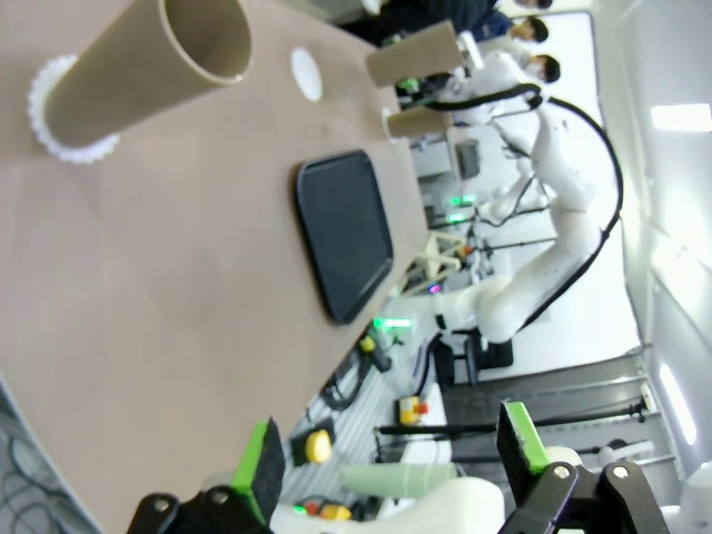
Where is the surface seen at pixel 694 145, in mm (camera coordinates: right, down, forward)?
(2820, -1066, 2388)

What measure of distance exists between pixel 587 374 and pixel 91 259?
4.655 meters

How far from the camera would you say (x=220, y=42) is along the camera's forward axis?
0.241 meters

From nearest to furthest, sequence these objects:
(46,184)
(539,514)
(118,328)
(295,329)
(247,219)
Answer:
(539,514) < (46,184) < (118,328) < (247,219) < (295,329)

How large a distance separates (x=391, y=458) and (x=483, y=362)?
2246 mm

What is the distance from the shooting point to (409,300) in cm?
119.6

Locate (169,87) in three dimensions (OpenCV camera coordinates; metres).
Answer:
(-0.108, -0.108, 0.202)

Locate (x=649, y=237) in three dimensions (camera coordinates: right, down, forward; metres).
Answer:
(3.211, -0.392, 3.612)

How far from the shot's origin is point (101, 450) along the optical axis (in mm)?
254

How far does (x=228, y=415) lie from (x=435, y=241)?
2129 millimetres

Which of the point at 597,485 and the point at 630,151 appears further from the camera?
the point at 630,151

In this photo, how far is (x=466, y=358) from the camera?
2.894 metres

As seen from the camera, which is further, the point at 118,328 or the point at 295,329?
the point at 295,329

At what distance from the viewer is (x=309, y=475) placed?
0.764 m

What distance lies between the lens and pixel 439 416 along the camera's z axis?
136.4cm

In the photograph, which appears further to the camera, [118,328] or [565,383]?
[565,383]

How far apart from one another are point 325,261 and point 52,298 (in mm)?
426

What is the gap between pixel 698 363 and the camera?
9.193 ft

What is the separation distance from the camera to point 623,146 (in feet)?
11.468

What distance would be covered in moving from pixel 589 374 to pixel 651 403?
0.823 metres

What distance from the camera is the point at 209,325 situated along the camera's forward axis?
1.283 ft

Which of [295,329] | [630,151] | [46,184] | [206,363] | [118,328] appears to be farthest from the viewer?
[630,151]

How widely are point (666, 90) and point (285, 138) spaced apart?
3.754 metres
